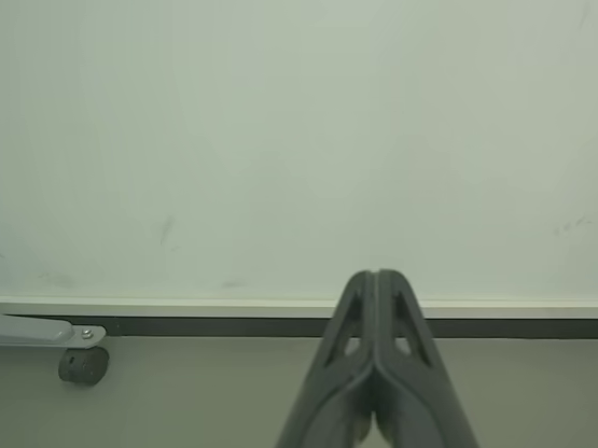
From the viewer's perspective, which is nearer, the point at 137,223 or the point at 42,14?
the point at 42,14

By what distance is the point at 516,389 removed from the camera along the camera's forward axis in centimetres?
68.3

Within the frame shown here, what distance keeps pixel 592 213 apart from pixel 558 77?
0.649ft

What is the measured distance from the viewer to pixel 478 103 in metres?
0.61

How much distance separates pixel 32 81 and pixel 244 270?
0.34m

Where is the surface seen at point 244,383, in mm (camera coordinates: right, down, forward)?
(-74, 223, 725)

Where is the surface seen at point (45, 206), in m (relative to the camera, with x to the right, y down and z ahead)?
(-0.328, -0.022, 0.732)

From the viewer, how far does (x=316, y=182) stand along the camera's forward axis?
68.3 centimetres

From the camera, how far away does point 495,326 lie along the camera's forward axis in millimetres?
762

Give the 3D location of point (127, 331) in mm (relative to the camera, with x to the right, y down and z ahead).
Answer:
(-253, 162, 809)

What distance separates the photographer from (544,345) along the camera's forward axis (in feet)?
2.46

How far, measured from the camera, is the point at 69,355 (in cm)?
71.9

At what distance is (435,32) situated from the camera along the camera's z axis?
0.59m

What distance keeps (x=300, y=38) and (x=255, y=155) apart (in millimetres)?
150

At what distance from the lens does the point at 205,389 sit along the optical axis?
72.3 cm

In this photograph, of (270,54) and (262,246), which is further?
(262,246)

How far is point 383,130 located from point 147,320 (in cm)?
44.3

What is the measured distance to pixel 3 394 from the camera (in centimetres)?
73.3

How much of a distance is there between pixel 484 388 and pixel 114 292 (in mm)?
548

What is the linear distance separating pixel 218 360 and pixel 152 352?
9.9cm
